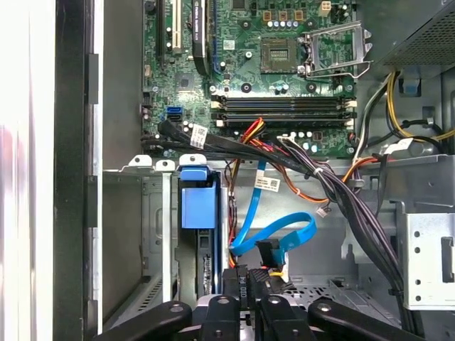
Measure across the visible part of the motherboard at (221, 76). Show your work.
Physical size: about 24.1 cm
Edges: (143, 75), (354, 79)
Size in the image = sqrt((354 - 143)^2 + (79 - 75)^2) = 211 px
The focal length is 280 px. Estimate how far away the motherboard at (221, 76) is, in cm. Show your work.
Distance from the camera = focal length * physical size / size in the image = 280 * 24.1 / 211 = 32.0 cm
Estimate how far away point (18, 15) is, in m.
0.347
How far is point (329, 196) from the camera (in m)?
0.258
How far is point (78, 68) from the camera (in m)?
0.168
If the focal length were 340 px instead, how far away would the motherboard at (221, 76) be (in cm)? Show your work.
Distance from the camera = focal length * physical size / size in the image = 340 * 24.1 / 211 = 38.8 cm
